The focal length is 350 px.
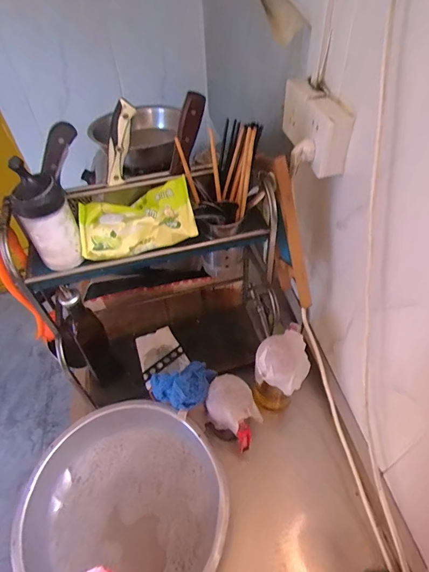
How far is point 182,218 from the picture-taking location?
0.518 m

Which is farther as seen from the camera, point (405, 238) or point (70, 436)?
point (70, 436)

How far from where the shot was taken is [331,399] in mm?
675

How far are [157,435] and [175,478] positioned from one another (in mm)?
80

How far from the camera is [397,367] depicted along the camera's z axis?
506mm

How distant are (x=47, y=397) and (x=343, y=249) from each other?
155.7 cm

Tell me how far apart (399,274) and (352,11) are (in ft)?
1.136

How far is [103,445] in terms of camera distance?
2.136 ft

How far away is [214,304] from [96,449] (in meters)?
0.414

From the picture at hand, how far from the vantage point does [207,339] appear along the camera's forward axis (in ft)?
2.758

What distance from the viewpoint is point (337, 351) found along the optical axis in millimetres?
696

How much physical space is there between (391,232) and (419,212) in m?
0.046

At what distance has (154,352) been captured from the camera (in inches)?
32.38

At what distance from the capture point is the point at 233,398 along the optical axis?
2.043ft

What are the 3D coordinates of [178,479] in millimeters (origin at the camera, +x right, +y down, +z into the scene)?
(-64, 343, 622)

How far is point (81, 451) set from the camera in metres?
0.639

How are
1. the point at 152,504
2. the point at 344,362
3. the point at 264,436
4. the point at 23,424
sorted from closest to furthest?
1. the point at 152,504
2. the point at 344,362
3. the point at 264,436
4. the point at 23,424

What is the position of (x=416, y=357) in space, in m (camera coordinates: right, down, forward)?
(0.268, 0.095, 0.466)

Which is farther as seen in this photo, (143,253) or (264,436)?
(264,436)

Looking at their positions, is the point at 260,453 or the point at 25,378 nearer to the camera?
the point at 260,453

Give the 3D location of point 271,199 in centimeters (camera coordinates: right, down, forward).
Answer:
(8.9, -13.4, 54.3)

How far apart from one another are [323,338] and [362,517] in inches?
13.05

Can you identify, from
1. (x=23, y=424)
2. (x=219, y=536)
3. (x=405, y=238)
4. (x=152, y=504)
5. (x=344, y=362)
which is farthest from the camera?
(x=23, y=424)
